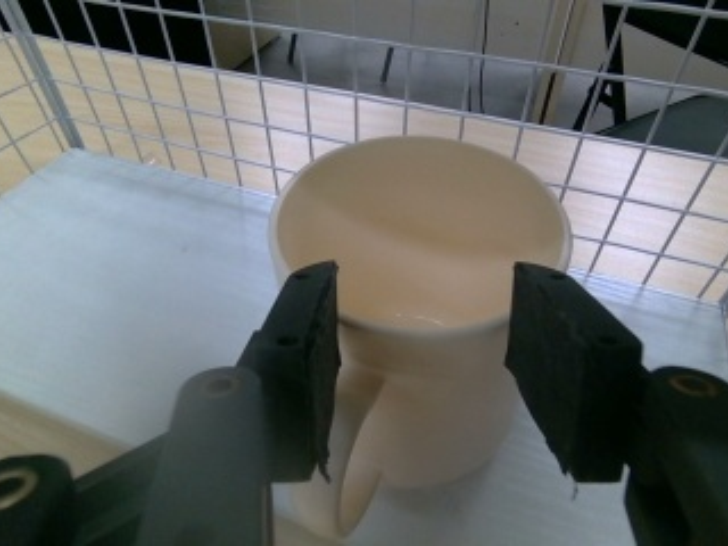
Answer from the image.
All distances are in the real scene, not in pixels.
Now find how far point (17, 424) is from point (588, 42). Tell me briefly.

About 180.6 cm apart.

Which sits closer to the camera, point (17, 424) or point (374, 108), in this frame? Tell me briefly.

Point (17, 424), it seems.

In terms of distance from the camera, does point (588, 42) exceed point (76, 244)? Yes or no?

yes

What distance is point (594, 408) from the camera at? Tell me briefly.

Roughly 7.4 cm.

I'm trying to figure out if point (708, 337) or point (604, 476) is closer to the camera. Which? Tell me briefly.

Looks like point (604, 476).

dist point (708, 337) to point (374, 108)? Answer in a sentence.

It comes to 27.4 cm.

